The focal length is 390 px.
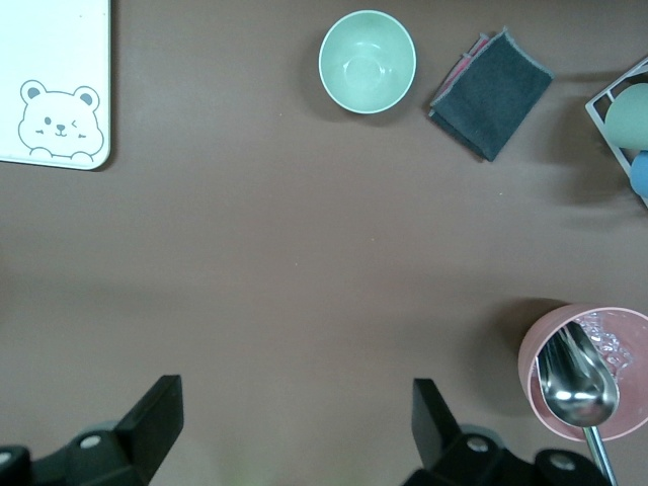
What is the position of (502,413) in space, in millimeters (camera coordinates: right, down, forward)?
(279, 268, 617)

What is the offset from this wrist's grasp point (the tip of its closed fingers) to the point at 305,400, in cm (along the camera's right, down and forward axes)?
(-2.2, 18.4, 44.7)

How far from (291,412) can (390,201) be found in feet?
1.183

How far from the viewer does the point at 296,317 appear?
0.587m

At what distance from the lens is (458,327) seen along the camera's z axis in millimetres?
591

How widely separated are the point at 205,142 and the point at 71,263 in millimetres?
268

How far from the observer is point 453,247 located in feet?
1.868

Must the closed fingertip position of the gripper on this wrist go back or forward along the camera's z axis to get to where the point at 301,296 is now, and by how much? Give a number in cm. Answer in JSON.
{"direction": "forward", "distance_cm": 41.7}

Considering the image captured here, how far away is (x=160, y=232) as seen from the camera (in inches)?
22.14

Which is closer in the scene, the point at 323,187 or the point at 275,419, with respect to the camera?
the point at 323,187

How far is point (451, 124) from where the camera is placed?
0.519 metres

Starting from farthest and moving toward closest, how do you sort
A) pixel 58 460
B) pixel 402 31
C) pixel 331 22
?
pixel 331 22 > pixel 402 31 > pixel 58 460

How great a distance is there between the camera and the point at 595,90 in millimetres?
531

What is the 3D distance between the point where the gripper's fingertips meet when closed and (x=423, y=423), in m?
0.055

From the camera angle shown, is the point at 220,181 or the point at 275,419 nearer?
the point at 220,181

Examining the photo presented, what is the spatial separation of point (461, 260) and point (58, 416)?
2.194ft

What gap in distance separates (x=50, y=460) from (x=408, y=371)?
55.4 centimetres

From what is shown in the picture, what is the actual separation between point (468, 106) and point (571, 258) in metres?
0.274

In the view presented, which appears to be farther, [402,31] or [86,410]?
[86,410]

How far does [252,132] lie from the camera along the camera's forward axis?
539 mm

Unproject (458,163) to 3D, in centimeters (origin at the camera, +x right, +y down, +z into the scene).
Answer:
(18.4, -11.4, 54.8)

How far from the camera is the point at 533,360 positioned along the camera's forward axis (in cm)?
50.9

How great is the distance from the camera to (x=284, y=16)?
513mm

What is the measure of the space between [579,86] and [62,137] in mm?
714

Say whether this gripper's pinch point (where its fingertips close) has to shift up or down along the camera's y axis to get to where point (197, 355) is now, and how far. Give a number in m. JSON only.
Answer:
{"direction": "down", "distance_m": 0.110}

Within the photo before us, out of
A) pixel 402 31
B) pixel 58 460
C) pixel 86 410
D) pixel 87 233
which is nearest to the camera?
pixel 58 460

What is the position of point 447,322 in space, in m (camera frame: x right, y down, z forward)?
(0.182, 0.117, 0.590)
